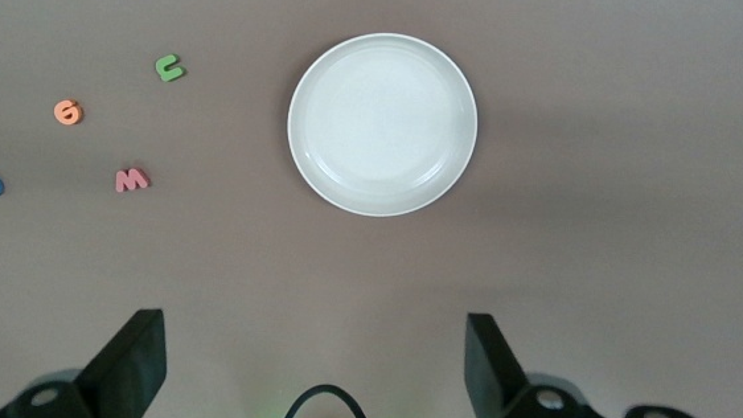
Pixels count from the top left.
Pointing the fingers straight at the beige plate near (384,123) calls for a shift of 2 inches right and 1 inch up.
For the fingertips to be even with the beige plate, the arm must advance 16 inches.
